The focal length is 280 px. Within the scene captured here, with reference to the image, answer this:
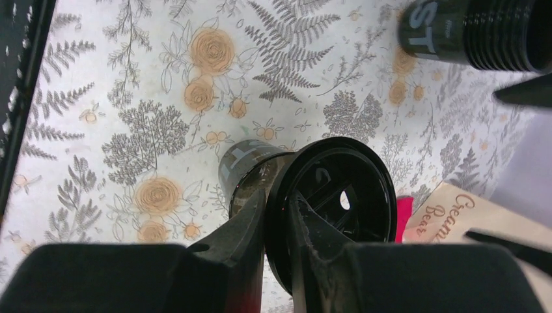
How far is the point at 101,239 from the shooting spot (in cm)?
26.5

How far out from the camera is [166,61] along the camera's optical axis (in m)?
0.241

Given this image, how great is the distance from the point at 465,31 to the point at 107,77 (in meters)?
0.310

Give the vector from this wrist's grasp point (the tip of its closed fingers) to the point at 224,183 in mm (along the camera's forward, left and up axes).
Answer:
(94, 46, -2)

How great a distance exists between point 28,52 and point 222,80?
14.3 cm

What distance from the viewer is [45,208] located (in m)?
0.237

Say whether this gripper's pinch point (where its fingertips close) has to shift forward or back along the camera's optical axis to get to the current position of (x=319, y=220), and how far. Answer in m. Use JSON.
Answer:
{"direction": "back", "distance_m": 0.051}

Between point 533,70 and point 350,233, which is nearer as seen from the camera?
point 350,233

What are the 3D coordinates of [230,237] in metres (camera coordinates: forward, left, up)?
(0.083, 0.014, -0.023)

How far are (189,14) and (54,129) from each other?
0.144m

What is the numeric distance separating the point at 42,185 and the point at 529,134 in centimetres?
74.3

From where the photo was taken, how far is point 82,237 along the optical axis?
257mm

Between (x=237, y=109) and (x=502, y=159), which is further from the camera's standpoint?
(x=502, y=159)

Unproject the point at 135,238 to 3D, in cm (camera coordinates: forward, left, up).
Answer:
(27.8, 14.2, -7.8)

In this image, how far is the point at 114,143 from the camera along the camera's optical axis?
0.800 feet

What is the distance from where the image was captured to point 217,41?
0.831 ft

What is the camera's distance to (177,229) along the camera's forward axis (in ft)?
0.963

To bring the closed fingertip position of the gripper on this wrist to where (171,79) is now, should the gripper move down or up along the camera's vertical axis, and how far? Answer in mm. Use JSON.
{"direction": "up", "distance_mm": 89}

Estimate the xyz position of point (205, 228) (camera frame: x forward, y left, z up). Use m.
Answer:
(0.307, 0.080, -0.075)

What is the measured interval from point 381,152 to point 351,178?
240mm

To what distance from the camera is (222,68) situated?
0.262 m

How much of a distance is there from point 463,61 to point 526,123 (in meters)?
0.380

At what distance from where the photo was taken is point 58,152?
9.00 inches

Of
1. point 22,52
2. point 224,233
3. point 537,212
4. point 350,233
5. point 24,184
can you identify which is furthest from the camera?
point 537,212

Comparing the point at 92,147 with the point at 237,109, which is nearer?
the point at 92,147

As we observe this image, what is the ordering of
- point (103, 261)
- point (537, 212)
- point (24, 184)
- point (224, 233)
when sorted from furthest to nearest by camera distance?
point (537, 212)
point (24, 184)
point (224, 233)
point (103, 261)

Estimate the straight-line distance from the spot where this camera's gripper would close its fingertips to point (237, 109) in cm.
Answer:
15.3
